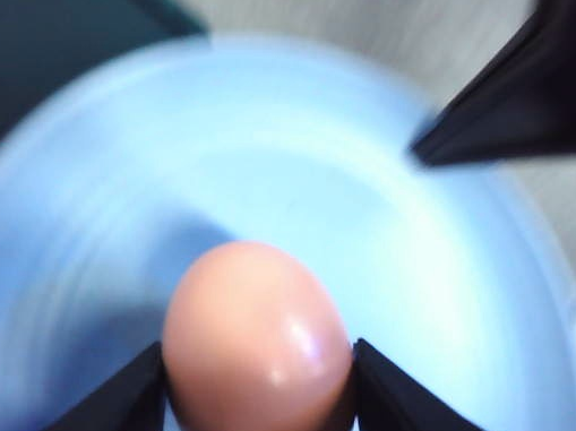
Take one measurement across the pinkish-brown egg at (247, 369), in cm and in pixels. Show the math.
True size ≈ 4.2 cm
Endpoints: (168, 373), (351, 366)
Size in pixels = sqrt((351 - 168)^2 + (373 - 366)^2) = 183 px
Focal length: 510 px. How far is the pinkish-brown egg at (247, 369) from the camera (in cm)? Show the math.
Distance = focal length * true size / size in pixels = 510 * 4.2 / 183 = 11.7 cm
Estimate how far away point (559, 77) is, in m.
0.134
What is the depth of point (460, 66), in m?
0.301
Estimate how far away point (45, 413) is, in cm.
17.8
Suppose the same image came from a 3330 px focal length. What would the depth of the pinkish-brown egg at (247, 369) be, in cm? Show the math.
Distance = focal length * true size / size in pixels = 3330 * 4.2 / 183 = 76.4 cm
